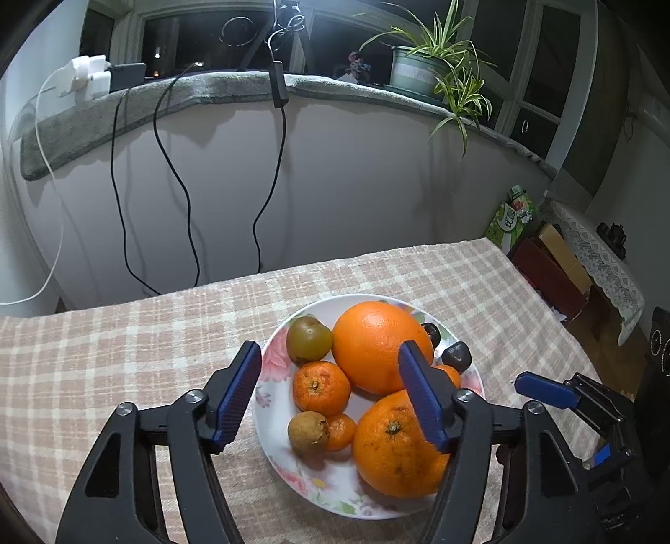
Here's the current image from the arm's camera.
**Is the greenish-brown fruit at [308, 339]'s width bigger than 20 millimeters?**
Yes

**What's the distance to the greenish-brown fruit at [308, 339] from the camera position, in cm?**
Roughly 16.5 centimeters from the viewpoint.

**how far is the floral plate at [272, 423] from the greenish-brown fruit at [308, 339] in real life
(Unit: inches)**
It's about 2.4 inches.

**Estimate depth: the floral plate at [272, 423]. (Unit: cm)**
14.0 centimeters, roughly.

